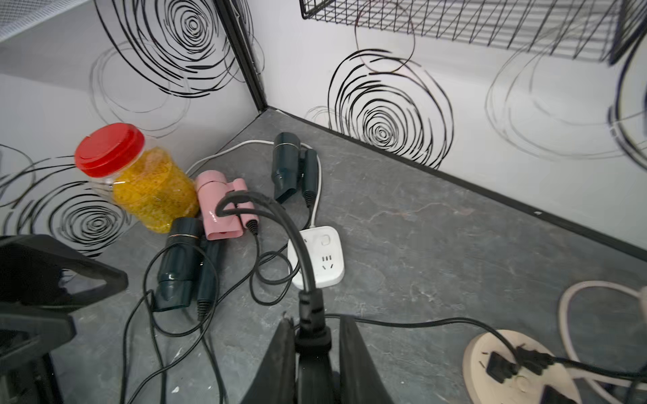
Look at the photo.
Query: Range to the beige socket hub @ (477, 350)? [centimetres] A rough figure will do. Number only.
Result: 29
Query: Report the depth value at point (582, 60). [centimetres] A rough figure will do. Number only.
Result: 28
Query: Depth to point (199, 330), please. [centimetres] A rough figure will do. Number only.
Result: 38
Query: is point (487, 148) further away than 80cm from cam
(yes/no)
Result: no
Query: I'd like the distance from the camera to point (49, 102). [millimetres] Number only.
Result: 422
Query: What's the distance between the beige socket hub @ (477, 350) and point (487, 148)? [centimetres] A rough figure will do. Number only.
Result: 32
